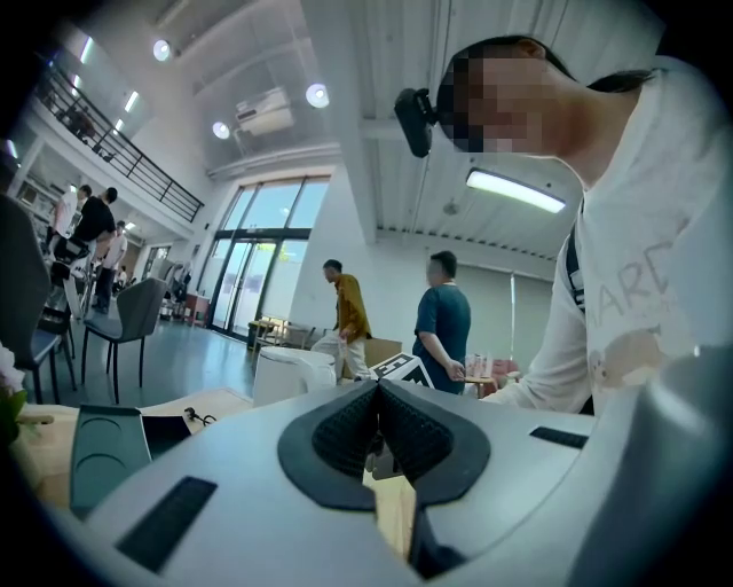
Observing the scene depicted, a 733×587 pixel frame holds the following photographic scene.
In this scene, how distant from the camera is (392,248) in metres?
3.14

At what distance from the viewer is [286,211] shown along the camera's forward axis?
3785 millimetres

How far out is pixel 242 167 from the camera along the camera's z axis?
3.86m

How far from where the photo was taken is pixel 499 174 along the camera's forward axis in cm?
125.8

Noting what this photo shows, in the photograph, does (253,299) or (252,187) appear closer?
(253,299)

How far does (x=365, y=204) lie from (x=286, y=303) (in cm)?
234.8

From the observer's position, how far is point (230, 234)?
376.5 centimetres

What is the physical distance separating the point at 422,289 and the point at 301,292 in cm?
215.9

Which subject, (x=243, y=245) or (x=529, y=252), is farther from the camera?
(x=243, y=245)

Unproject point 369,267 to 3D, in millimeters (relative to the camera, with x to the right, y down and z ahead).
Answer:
(-9, -476, 3096)

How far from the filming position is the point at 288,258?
11.283ft

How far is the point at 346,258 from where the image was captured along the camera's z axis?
313.9cm

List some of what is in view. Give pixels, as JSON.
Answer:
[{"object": "kettle", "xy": [297, 373]}]

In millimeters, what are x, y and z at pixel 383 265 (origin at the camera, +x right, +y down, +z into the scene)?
(240, -519, 3094)

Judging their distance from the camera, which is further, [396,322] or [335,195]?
[335,195]

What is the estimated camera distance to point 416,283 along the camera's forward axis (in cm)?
300.7

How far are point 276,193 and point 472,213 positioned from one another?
184.80 inches

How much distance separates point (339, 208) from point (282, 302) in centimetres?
224.7
